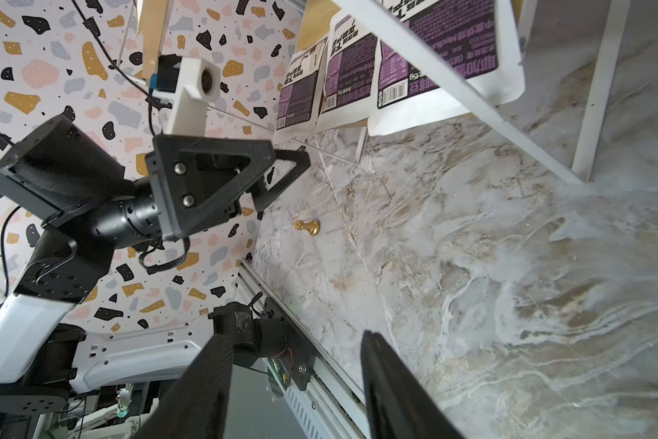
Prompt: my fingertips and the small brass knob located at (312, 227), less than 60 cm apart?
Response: yes

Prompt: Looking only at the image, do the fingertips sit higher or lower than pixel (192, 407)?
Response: higher

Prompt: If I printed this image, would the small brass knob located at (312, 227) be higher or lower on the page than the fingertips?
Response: higher

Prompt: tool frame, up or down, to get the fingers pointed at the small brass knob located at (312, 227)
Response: down

